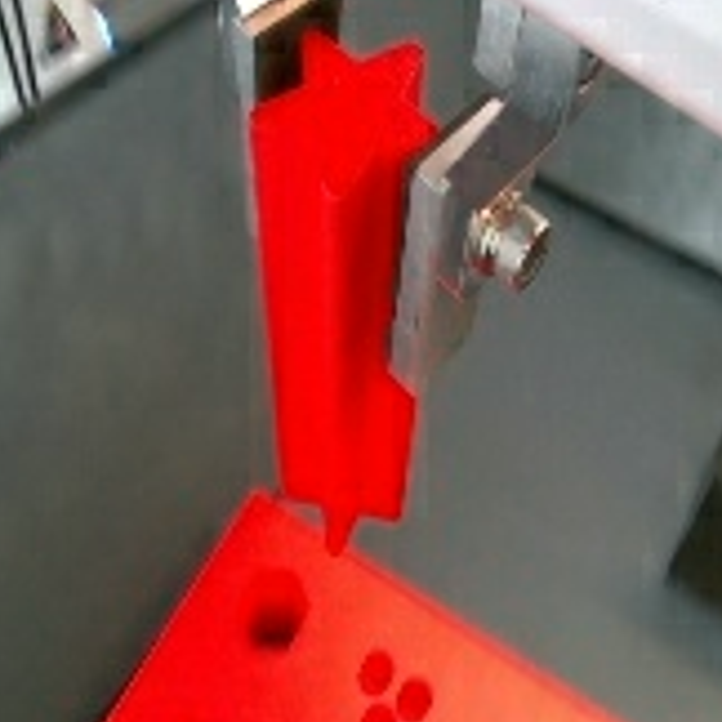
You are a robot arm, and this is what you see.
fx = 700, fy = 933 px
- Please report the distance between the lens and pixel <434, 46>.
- about 56.0 cm
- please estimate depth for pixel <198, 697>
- about 31.7 cm
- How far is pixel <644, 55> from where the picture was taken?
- about 7.5 cm
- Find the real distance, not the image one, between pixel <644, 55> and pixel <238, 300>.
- about 37.2 cm
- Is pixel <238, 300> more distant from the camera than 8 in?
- yes
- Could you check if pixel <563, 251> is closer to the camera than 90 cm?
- yes
